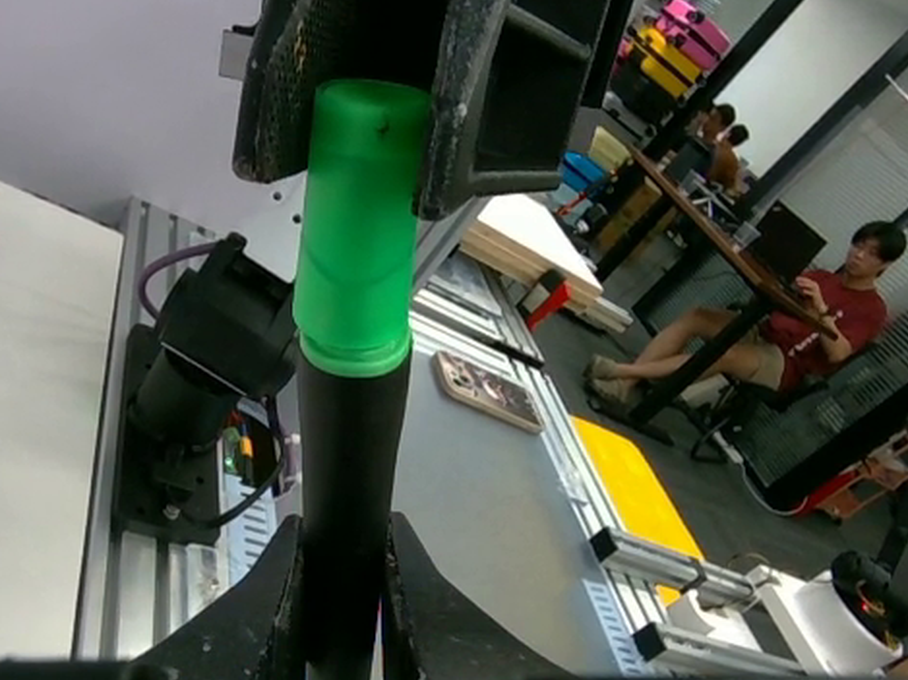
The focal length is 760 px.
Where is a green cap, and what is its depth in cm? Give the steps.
Location: (359, 229)
Edge pixels: (347, 374), (371, 82)
Size in pixels = sqrt((371 - 347)^2 + (374 - 82)^2) = 293 px
Real size: about 3.5 cm
Distance = focal length * real size / size in pixels = 760 * 3.5 / 293 = 9.1 cm
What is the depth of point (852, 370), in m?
4.12
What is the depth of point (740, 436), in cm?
444.3
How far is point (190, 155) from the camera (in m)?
0.73
